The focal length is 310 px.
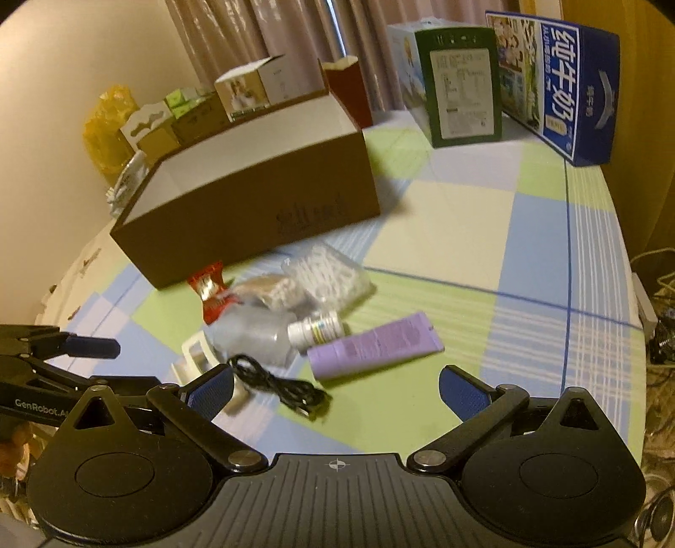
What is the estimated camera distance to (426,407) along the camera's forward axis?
0.23 m

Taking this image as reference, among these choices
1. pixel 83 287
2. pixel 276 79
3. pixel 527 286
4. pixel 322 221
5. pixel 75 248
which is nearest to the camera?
pixel 527 286

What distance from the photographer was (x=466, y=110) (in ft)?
1.34

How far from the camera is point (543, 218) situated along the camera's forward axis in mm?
316

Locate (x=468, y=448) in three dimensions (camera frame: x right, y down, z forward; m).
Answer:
(0.030, 0.035, 0.061)

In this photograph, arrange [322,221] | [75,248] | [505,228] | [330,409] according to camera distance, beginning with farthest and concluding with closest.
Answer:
1. [75,248]
2. [322,221]
3. [505,228]
4. [330,409]

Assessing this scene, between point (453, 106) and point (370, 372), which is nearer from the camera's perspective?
point (370, 372)

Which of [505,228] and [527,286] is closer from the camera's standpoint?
[527,286]

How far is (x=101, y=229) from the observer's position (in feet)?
4.79

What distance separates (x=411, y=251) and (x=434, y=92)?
27.0 cm

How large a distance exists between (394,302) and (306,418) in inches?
5.37

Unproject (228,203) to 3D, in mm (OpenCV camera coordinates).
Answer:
(-126, -103, 341)

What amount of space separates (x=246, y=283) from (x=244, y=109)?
0.52 meters

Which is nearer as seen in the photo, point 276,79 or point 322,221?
point 322,221

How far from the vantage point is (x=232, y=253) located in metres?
0.40

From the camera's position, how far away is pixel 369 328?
11.50 inches

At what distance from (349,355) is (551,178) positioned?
0.38 m

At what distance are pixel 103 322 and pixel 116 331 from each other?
0.186 feet

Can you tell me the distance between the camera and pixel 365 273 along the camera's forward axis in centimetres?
30.9

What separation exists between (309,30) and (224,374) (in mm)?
1651

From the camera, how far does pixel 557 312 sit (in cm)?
24.3

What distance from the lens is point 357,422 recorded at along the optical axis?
0.23m

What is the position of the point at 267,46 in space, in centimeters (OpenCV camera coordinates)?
(-36.7, -129.4, 126.1)
